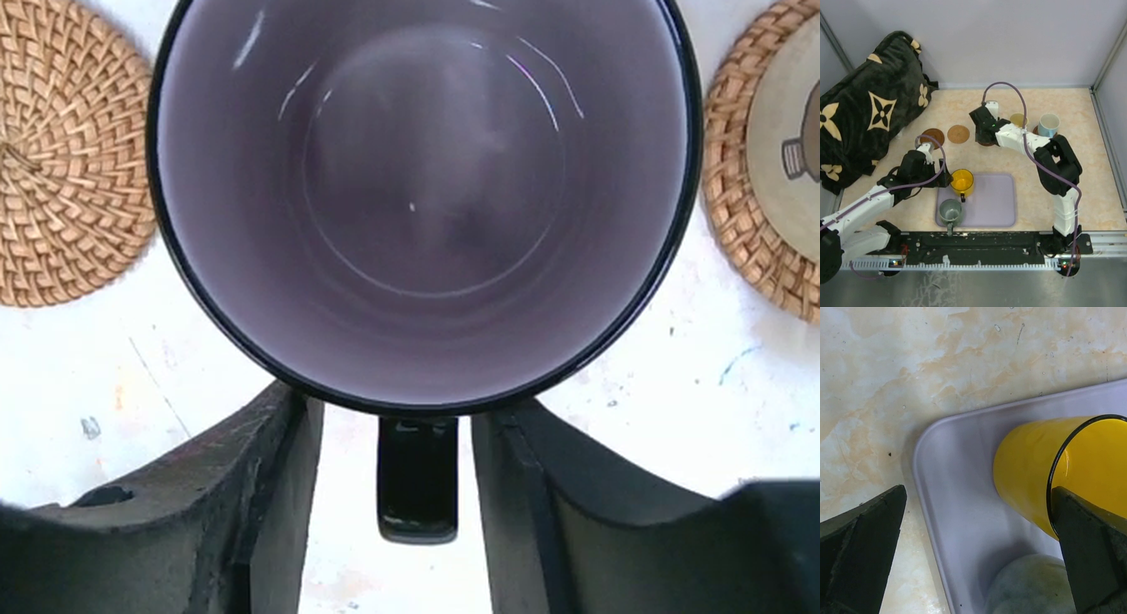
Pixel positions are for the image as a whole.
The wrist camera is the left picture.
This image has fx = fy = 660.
Distance of the spot at pixel (x=626, y=348) from the lens, in millimeters? Roughly is fine. Digits only. Answer: 201
Tell me the distance between the camera and the mauve-grey cup at (x=423, y=128). Report lengths in millimeters. Roughly is fine. Digits only. Answer: 134
Which is farther out, the spot at pixel (x=51, y=23) or the spot at pixel (x=108, y=465)? Answer: spot at pixel (x=108, y=465)
So how far is the mauve-grey cup at (x=423, y=128) from the spot at pixel (x=297, y=411), in millimeters? Roughly is fine. Digits only. Answer: 63
Judging from the image, how far is the spot at pixel (x=285, y=488) from the tan woven coaster at (x=17, y=138), in millimeters? Roughly is fine. Digits only. Answer: 158
Give the depth of the tan woven coaster at (x=17, y=138) relative to the camera. Report lengths in millimeters. Roughly is fine. Digits only. Answer: 195
camera to the spot at pixel (x=285, y=488) longer than camera to the spot at pixel (x=3, y=327)? Reply YES or NO. Answer: NO
Depth to the spot at pixel (x=297, y=411), please. Report lengths in millimeters. Roughly is fine. Digits only. Answer: 113
